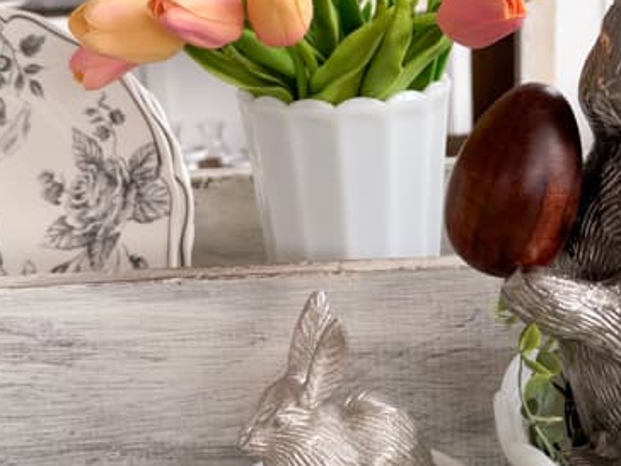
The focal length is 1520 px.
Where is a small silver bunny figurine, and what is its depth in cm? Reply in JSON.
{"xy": [333, 453], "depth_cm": 68.1}
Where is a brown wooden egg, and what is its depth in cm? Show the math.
Pixel: (516, 183)
Endpoints: (490, 272), (545, 84)
Span in pixels = sqrt((545 - 490)**2 + (272 - 84)**2) = 196 px
Actual span ~ 7.9 cm
Depth = focal length * actual span / span in pixels = 1520 * 7.9 / 196 = 61.3 cm
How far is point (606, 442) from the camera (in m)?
0.664
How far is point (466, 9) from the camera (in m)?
0.691
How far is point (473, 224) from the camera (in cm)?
61.4
